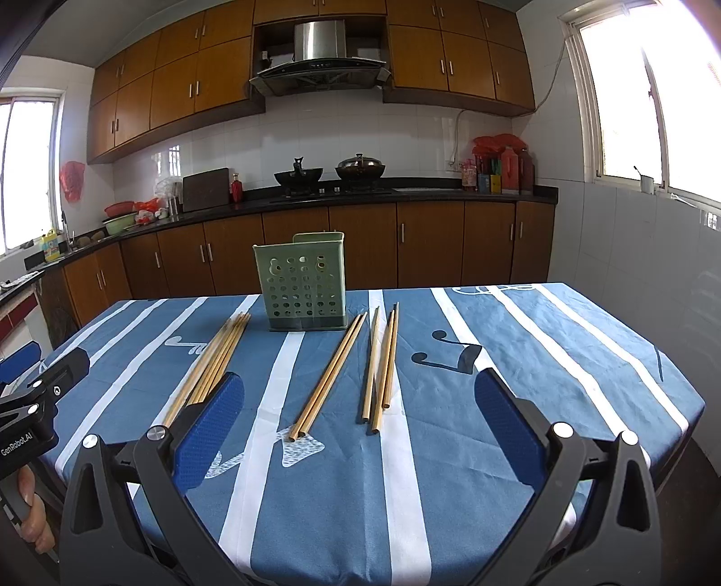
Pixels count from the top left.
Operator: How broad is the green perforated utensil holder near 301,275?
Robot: Close to 0.128 m.
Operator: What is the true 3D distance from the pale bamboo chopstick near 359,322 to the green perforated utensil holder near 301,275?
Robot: I get 0.120 m.
